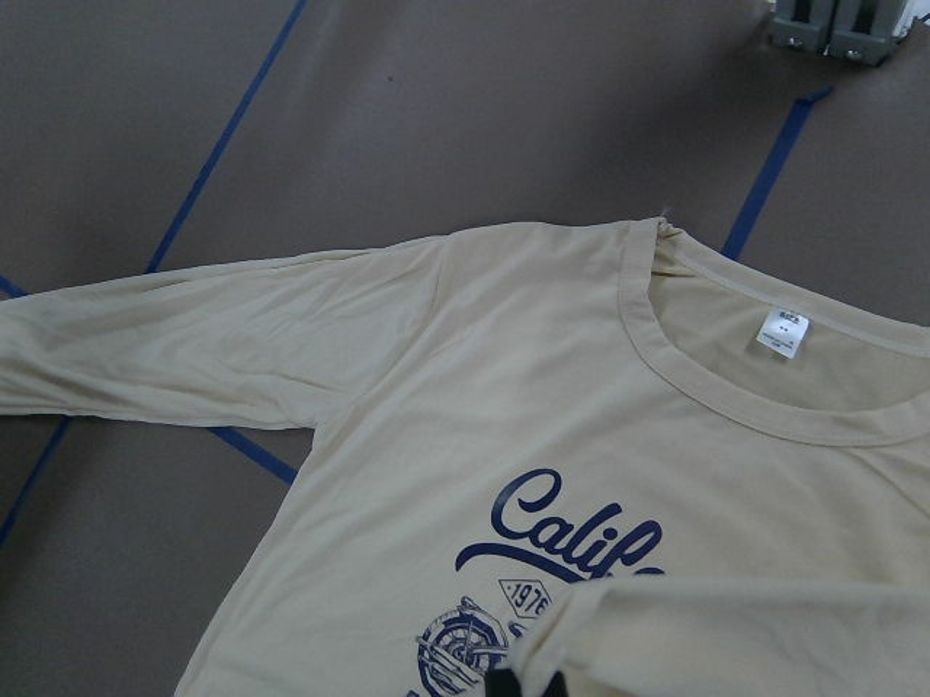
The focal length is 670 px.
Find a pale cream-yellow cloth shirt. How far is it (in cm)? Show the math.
Pixel: (550, 407)
Edge pixels: (445, 235), (505, 658)
Span in the image = √((505 - 445)² + (658 - 235)²) = 427 px
Actual span ≈ 26.0 cm
Distance = focal length × actual span / span in the image = 670 × 26.0 / 427 = 40.8 cm
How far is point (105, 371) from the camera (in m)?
0.520
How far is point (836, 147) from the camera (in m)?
0.378
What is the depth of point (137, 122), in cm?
58.5
